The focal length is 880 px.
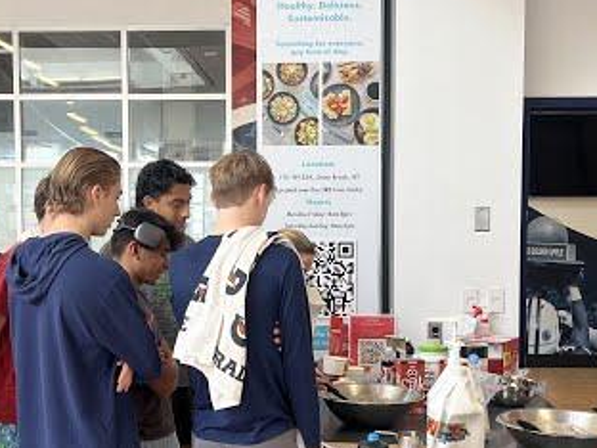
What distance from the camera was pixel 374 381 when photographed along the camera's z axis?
322 cm

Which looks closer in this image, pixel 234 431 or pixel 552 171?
pixel 234 431

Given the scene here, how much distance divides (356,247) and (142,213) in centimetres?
201

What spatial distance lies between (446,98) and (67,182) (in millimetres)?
2578

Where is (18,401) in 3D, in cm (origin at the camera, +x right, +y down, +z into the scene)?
(-73, 46, 226)

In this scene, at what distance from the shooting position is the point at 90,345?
85.3 inches

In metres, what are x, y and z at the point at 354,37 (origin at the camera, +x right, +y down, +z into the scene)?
(0.29, -0.95, 4.55)

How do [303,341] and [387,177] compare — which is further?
[387,177]

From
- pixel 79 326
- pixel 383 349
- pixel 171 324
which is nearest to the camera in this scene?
pixel 79 326

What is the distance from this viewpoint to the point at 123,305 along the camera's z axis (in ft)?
7.14

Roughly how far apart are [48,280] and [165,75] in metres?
5.90

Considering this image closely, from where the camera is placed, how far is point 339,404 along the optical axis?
2788mm

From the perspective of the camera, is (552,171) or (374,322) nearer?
(374,322)

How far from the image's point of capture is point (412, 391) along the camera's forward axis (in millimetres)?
3001

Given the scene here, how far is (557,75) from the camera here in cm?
471

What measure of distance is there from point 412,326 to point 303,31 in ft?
5.28

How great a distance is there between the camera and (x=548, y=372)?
8908mm

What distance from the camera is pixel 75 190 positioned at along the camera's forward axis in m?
2.30

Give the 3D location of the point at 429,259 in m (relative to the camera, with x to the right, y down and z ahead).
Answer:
(0.66, 0.18, 4.47)

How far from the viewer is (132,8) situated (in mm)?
7642

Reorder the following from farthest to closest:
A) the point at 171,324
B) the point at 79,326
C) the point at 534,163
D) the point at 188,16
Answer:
the point at 534,163
the point at 188,16
the point at 171,324
the point at 79,326

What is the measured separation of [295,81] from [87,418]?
9.02 feet

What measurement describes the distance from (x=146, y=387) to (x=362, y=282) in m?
2.12
